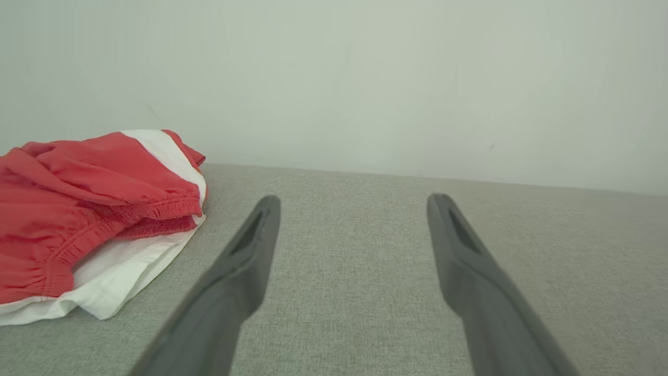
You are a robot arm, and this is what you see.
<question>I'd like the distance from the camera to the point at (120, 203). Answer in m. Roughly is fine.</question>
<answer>0.29 m</answer>
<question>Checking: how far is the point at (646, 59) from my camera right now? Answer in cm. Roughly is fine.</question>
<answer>55 cm</answer>
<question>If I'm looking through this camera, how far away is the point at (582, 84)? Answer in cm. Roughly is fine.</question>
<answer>57 cm</answer>
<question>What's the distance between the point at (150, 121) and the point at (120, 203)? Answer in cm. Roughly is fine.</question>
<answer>38 cm</answer>
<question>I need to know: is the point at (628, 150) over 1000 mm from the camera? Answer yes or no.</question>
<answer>no</answer>
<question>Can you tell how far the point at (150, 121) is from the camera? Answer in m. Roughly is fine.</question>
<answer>0.61 m</answer>
